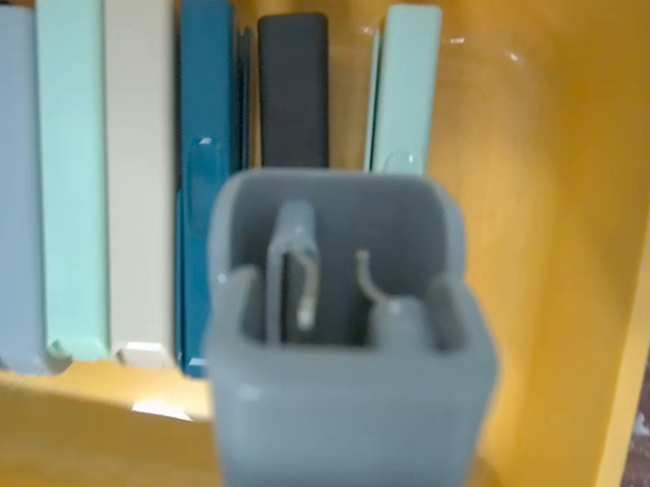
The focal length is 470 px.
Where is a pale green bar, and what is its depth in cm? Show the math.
Pixel: (69, 3)
Endpoints: (41, 171), (104, 170)
Size in pixels = √((104 − 41)² + (171 − 170)²) = 63 px
True size ≈ 2.6 cm
Depth = focal length × true size / size in pixels = 470 × 2.6 / 63 = 19.4 cm
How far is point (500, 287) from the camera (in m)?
0.21
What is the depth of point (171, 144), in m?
0.18
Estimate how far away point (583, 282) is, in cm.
17.5
